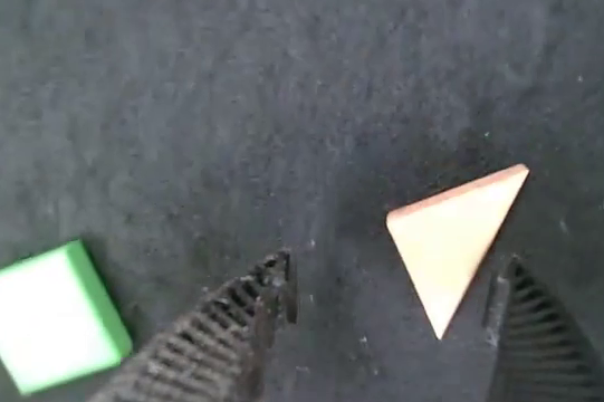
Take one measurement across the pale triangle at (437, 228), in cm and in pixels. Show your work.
Physical size ≈ 2.5 cm
Endpoints: (399, 208), (485, 254)
Size in the image = √((485 − 399)² + (254 − 208)²) = 98 px
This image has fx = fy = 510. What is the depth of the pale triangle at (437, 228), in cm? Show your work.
Depth = focal length × physical size ÷ size in the image = 510 × 2.5 ÷ 98 = 13.0 cm
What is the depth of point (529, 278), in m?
0.113
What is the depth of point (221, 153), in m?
0.137
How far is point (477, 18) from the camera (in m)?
0.120
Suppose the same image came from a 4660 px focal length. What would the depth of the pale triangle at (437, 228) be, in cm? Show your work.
Depth = focal length × physical size ÷ size in the image = 4660 × 2.5 ÷ 98 = 118.9 cm
